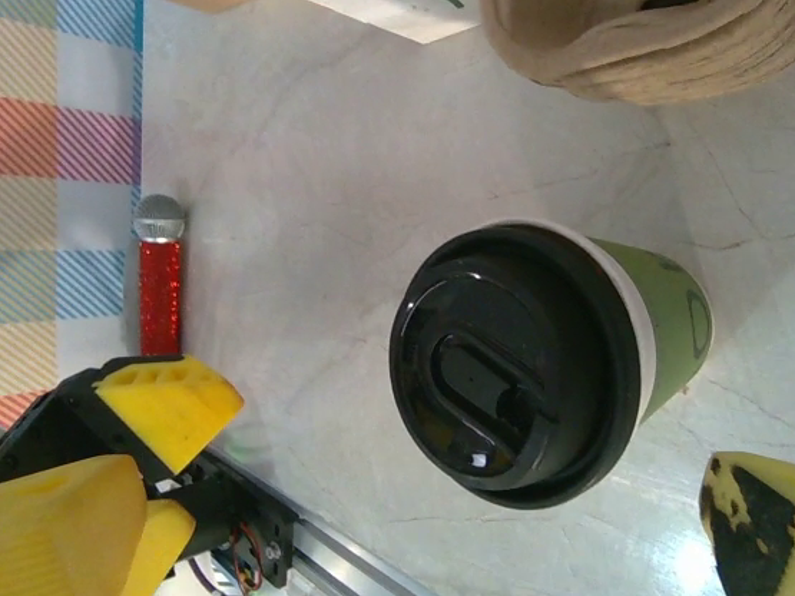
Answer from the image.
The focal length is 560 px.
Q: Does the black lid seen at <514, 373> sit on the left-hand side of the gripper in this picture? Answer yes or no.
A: no
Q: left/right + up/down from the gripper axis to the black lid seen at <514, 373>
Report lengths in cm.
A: right 2.7 centimeters, down 2.3 centimeters
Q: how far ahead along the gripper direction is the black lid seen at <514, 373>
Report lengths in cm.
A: about 6.1 centimeters
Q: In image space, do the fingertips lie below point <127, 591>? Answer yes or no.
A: no
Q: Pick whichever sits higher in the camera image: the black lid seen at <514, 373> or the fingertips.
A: the black lid seen at <514, 373>
